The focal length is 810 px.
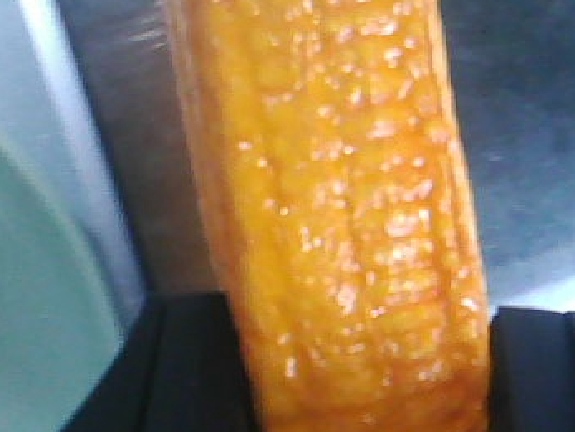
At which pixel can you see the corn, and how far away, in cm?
(335, 182), 9.4 cm

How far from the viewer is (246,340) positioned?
0.097 m

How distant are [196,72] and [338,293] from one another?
0.032 metres

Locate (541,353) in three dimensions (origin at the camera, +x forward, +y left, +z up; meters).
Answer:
(0.095, -0.030, -0.016)

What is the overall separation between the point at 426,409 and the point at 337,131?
0.034 metres

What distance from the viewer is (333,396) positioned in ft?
0.311

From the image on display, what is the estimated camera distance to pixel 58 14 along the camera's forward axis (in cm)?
17.9

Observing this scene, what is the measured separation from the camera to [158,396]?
9.0 cm

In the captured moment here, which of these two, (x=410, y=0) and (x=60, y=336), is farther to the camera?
(x=60, y=336)

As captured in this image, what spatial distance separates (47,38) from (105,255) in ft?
0.161

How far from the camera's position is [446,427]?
3.82 inches

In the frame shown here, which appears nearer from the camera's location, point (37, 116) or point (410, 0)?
point (410, 0)

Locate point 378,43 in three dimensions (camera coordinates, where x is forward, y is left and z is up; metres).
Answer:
(0.095, -0.011, 0.021)

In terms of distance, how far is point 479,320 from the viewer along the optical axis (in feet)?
0.320

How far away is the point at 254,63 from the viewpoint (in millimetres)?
95

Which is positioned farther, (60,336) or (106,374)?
(60,336)

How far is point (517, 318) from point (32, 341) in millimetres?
130

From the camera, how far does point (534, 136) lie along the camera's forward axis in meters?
0.194
